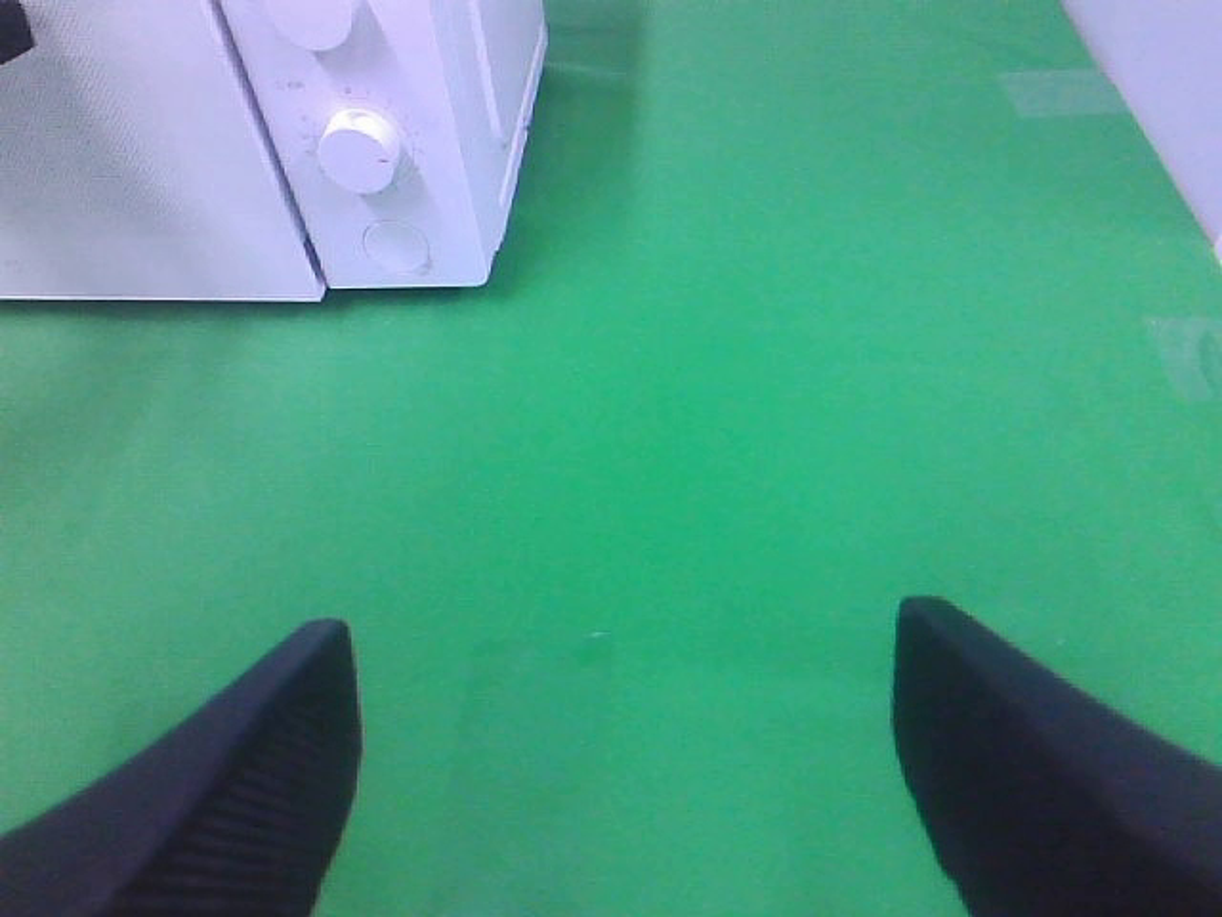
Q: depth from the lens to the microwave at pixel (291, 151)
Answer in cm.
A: 47.0 cm
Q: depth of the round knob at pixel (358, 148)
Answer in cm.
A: 45.0 cm
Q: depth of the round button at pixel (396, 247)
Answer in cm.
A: 51.0 cm
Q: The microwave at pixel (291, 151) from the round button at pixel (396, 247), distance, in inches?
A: 2.7 in
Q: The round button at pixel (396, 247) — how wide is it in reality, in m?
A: 0.034 m
